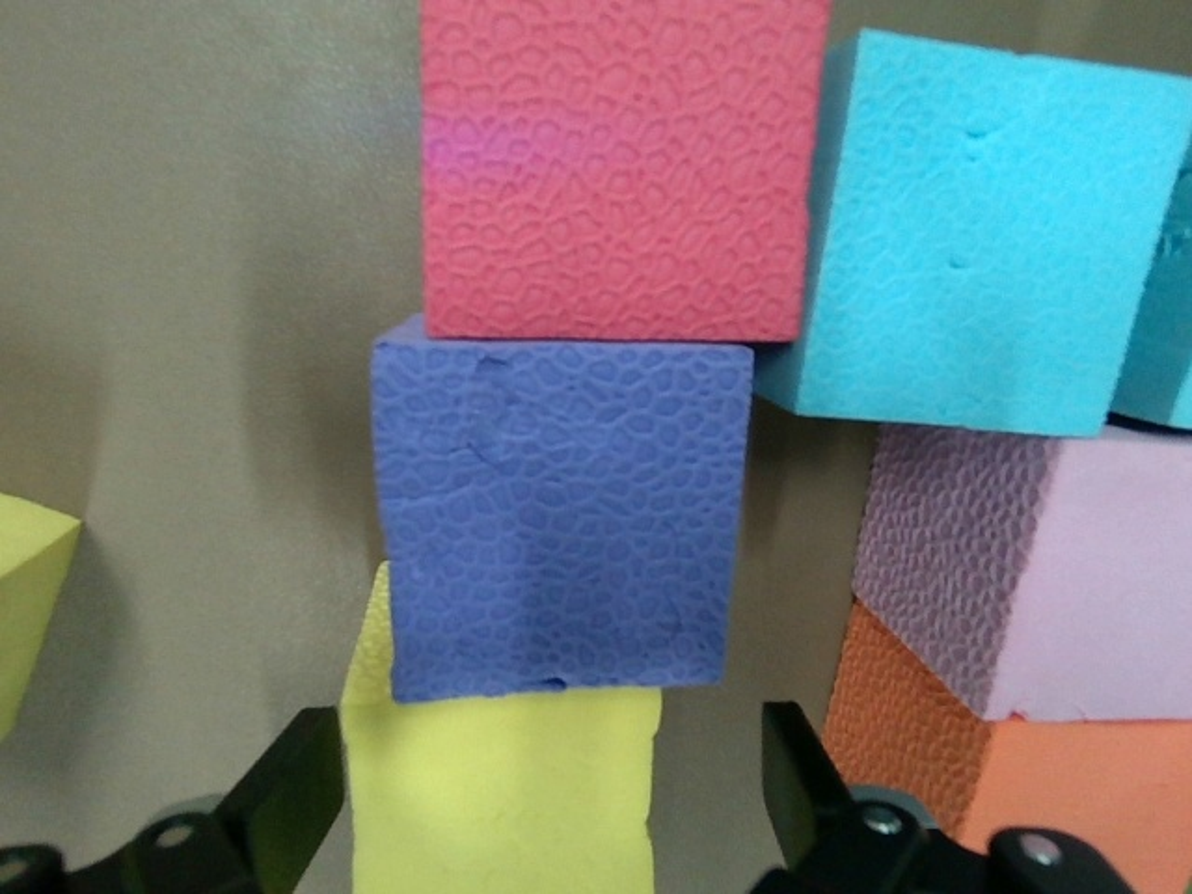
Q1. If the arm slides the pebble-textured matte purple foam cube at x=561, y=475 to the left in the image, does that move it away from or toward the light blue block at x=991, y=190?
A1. away from

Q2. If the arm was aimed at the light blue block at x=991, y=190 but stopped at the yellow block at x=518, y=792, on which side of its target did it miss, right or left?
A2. left

